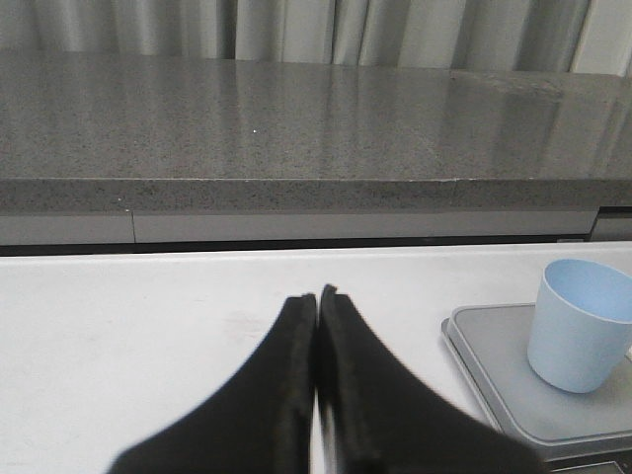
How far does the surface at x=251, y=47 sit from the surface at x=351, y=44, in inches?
9 in
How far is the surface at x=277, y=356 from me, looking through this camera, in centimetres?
9 cm
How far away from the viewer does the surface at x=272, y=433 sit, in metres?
0.06 m
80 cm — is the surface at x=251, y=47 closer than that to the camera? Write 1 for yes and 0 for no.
0
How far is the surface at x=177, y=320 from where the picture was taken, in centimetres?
47 cm
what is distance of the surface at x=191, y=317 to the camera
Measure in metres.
0.48 m
